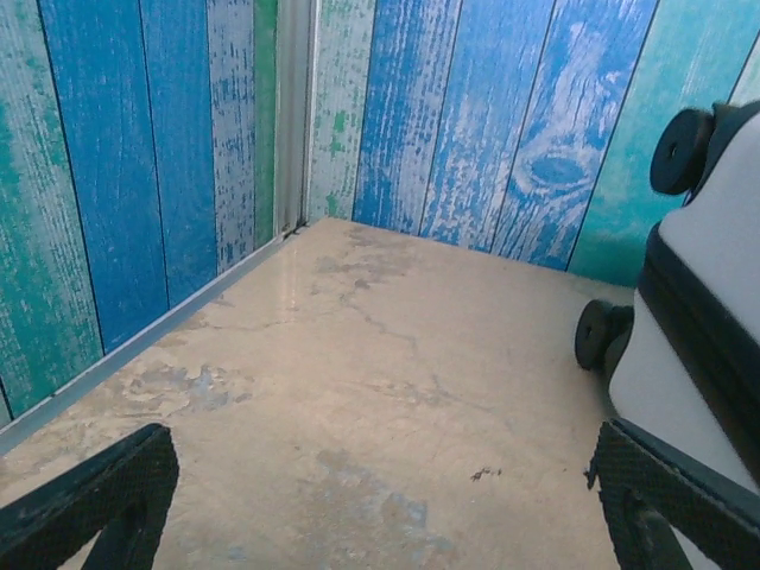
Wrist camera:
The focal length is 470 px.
Report fingertip-to-luggage at (677,356) range. 22.0 centimetres
The black wheel at (679,157): how do the jaws need to move on all three axes to get there? Right by 19.5 centimetres, then up by 1.0 centimetres, then forward by 24.1 centimetres
